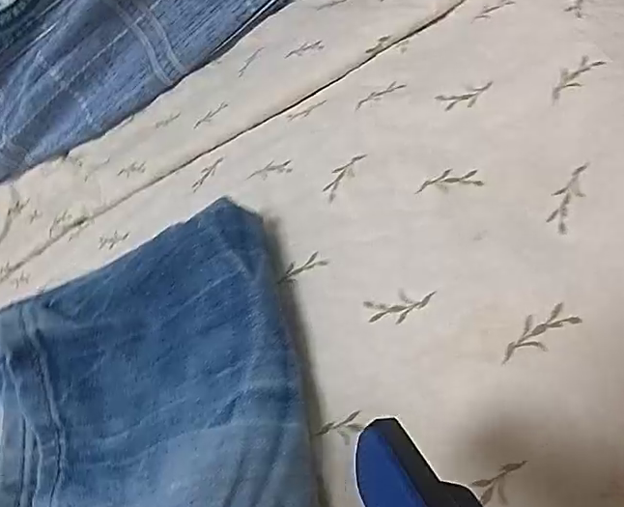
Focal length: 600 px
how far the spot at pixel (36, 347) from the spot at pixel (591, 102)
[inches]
It's about 9.9 inches.
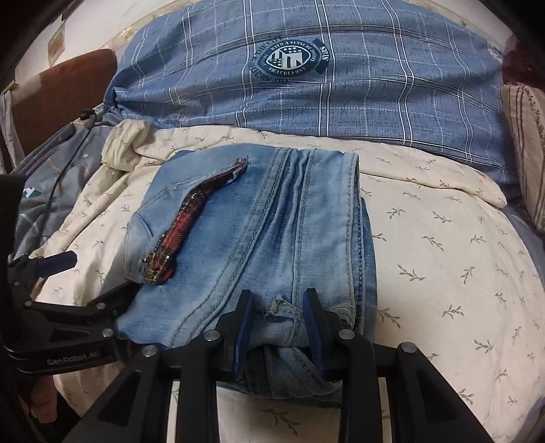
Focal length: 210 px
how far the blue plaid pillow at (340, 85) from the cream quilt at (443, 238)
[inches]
It's about 12.0 inches.
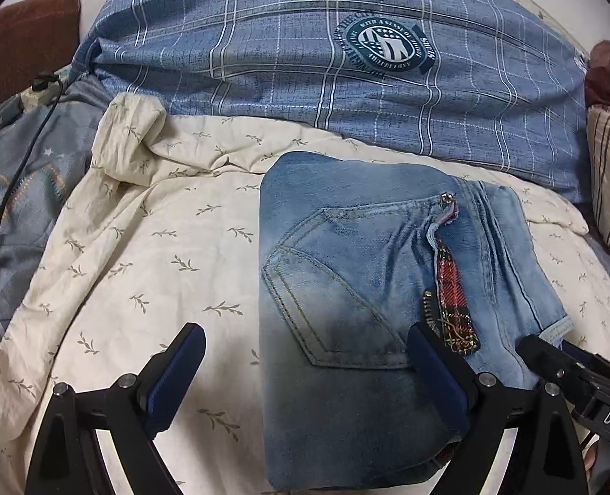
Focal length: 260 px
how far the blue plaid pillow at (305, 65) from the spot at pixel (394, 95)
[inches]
It's about 5.1 inches.
